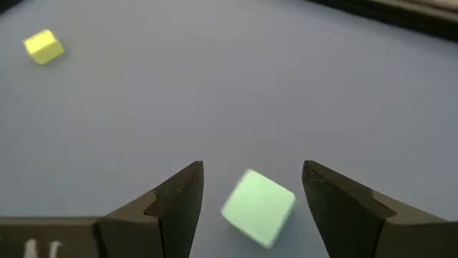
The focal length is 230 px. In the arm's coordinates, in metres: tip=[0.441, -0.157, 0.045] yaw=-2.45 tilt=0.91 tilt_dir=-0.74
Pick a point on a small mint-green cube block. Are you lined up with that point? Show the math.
Small mint-green cube block: at (258, 208)
Spot straight below the gripper: (255, 182)
Error right in the picture ≈ 0.001 m
Error up in the picture ≈ -0.013 m
Picture right, in the arm's axes = (cos(yaw), sin(yaw)) = (cos(-2.45), sin(-2.45)) = (-0.770, -0.638)
Picture up, in the arm's axes = (-sin(yaw), cos(yaw)) = (0.638, -0.770)
Move = error right · picture right + error up · picture up = 0.001 · (-0.770, -0.638) + (-0.013) · (0.638, -0.770) = (-0.009, 0.009) m
Goal = tip + move = (0.441, -0.157) + (-0.009, 0.009) = (0.432, -0.148) m
Distance to move = √((-0.009)² + 0.009²) = 0.013 m
Lined up (within 0.02 m)? 0.013 < 0.02, so yes
